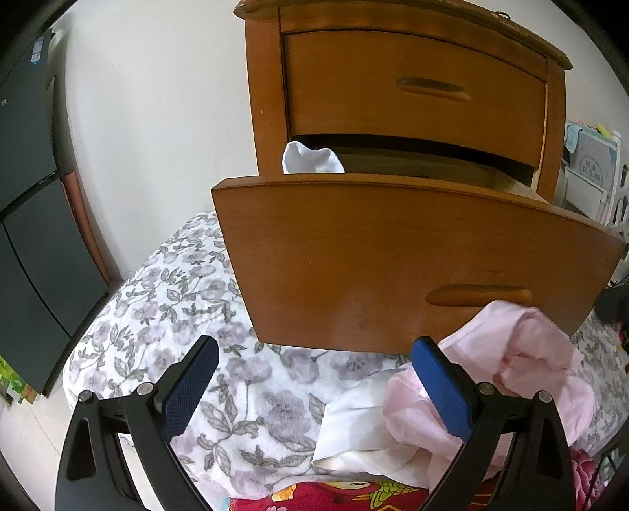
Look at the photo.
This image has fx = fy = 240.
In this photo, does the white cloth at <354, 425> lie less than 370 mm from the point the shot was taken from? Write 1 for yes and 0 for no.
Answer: 1
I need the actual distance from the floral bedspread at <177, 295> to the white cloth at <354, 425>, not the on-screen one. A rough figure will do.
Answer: Just about 428 mm.
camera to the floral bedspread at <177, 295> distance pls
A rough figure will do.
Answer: Depth: 443 mm.
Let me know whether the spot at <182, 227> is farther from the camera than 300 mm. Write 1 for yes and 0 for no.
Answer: 1
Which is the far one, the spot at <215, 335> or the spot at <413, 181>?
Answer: I'd go with the spot at <215, 335>.
